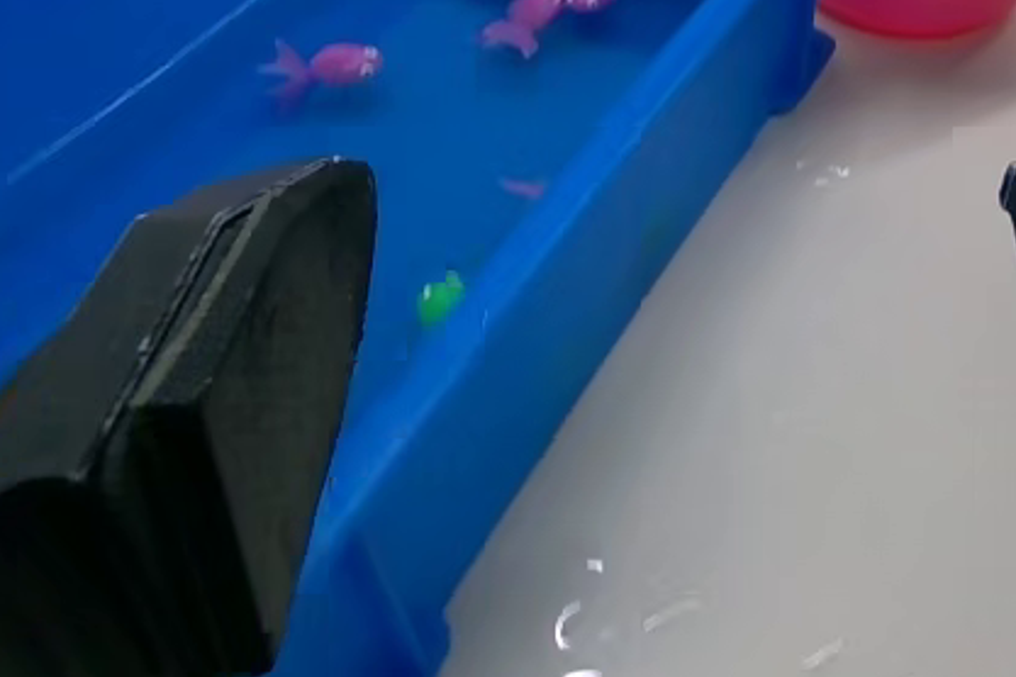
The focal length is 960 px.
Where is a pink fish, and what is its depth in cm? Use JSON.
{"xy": [344, 62], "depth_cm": 31.5}
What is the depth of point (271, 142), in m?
0.302
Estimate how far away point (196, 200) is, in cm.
7.4
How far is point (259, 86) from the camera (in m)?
0.317
